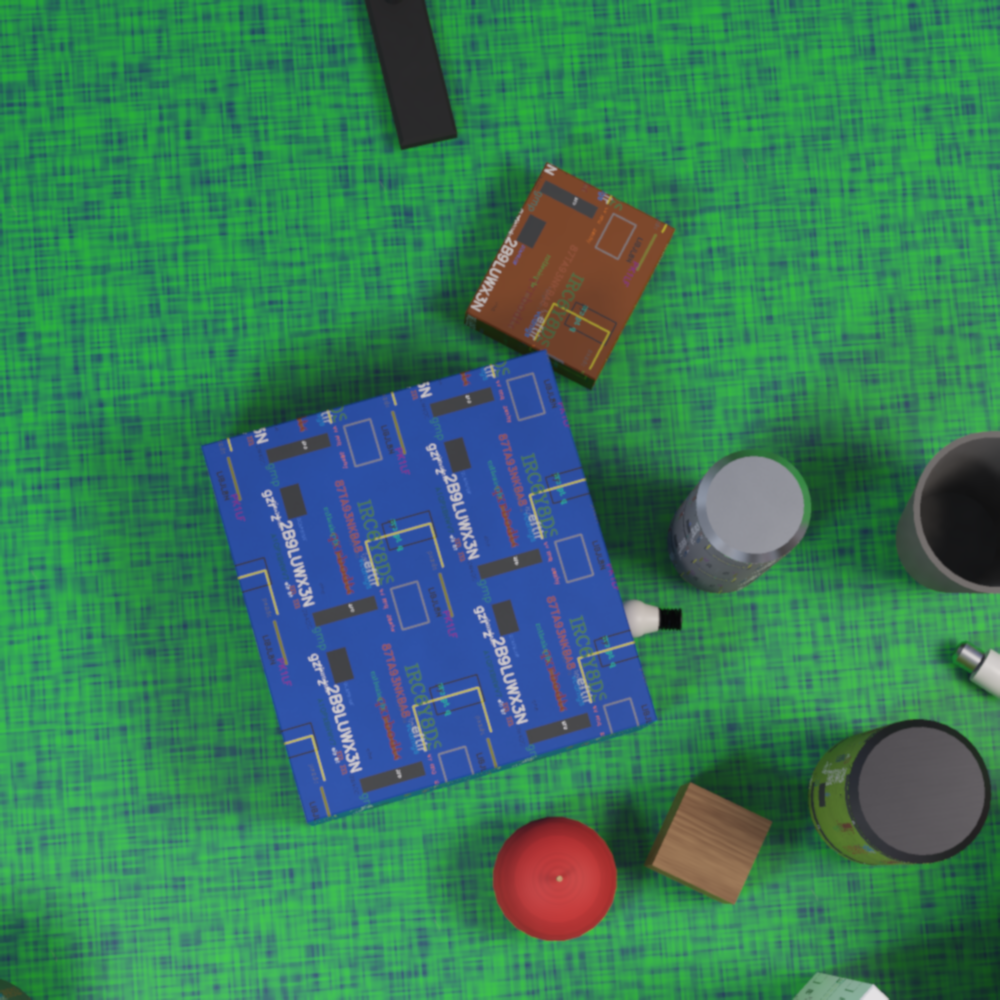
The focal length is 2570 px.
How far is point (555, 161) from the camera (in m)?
1.334
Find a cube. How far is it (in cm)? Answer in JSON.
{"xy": [707, 843], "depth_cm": 124.2}
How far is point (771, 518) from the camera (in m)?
1.175
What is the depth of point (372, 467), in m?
1.220
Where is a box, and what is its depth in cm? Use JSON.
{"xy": [568, 275], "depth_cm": 129.6}
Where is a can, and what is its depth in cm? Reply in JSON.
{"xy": [900, 794], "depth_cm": 117.1}
